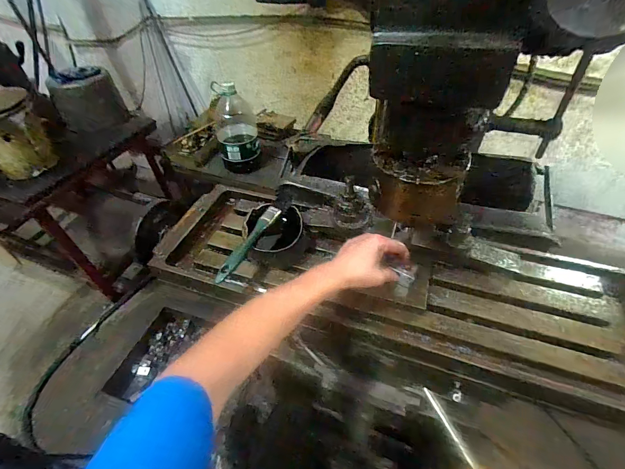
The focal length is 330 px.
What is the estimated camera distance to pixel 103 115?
1430 mm

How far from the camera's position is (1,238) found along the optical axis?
1.611 meters

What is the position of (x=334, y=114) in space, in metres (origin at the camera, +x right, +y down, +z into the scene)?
(0.117, -0.648, 1.762)

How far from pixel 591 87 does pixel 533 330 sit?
1.260m

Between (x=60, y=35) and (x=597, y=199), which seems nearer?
(x=597, y=199)

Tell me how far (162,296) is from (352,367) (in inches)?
60.07

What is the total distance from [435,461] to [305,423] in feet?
0.715

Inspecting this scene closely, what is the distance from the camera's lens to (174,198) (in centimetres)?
176.0

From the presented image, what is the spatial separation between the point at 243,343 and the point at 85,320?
169.4 centimetres

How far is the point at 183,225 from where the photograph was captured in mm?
662

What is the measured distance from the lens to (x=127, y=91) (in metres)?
1.948

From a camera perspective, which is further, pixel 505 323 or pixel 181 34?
pixel 181 34

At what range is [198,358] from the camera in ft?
1.008

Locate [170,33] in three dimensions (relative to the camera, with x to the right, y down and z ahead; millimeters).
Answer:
(-779, -1102, 1784)

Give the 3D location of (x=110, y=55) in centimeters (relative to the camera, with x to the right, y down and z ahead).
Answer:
(-110.6, -98.2, 178.8)

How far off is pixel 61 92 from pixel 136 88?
69.6cm

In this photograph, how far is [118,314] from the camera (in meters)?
1.596

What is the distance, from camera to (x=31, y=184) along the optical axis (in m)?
1.285

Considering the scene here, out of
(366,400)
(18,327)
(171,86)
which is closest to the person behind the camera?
(366,400)

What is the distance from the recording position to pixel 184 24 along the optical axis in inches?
69.04

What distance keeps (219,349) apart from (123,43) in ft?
6.727

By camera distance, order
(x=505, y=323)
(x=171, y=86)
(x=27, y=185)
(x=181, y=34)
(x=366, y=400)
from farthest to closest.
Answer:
(x=171, y=86) > (x=181, y=34) > (x=27, y=185) > (x=366, y=400) > (x=505, y=323)

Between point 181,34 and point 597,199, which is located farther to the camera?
point 181,34
